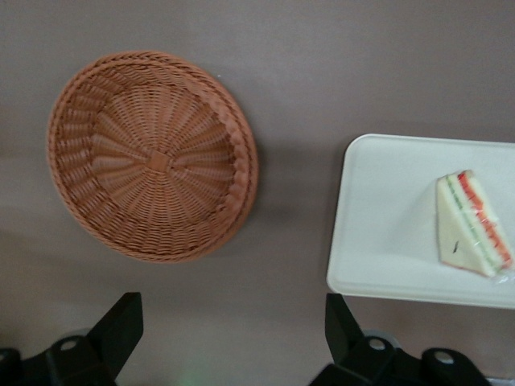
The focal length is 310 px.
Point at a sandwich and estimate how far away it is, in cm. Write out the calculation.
Position in the image: (474, 223)
Opposite edges: (458, 172), (479, 273)
Apparent span = sqrt((479 - 458)^2 + (273 - 172)^2) = 103 px
Actual span: about 14.3 cm
Distance = focal length * actual span / apparent span = 310 * 14.3 / 103 = 43.0 cm
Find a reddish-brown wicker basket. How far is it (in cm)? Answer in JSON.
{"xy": [152, 157], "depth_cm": 46.0}
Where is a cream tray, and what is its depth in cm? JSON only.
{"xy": [387, 241], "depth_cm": 49.4}
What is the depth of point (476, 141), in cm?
43.7
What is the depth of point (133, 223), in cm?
49.4
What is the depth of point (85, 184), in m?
0.47
